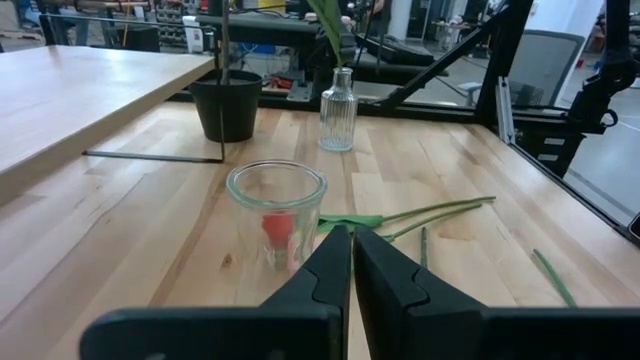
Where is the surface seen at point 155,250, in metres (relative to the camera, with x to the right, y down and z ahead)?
(-0.157, 0.063, 0.302)

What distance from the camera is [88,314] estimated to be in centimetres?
24.1

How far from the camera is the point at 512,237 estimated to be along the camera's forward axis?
1.184 feet

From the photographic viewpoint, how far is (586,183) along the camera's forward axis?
234.3cm

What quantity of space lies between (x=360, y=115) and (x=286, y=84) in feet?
0.709

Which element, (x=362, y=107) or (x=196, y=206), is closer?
(x=196, y=206)

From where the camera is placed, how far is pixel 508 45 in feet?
2.198

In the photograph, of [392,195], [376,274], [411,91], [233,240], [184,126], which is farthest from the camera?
[411,91]

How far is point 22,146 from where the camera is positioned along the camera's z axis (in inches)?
6.12

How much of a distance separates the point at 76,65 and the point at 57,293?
0.676 ft

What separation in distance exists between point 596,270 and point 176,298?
39.9 cm

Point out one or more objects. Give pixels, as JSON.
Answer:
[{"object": "ribbed glass vase", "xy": [338, 100]}, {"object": "clear glass vase", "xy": [275, 204]}]

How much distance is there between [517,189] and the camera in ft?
1.525

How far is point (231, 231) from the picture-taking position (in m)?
0.334

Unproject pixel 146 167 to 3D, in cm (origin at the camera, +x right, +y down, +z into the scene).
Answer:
(-23.7, -2.1, 43.3)

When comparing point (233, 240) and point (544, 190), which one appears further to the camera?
point (544, 190)

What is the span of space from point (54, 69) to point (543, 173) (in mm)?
649

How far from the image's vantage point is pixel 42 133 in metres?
0.170
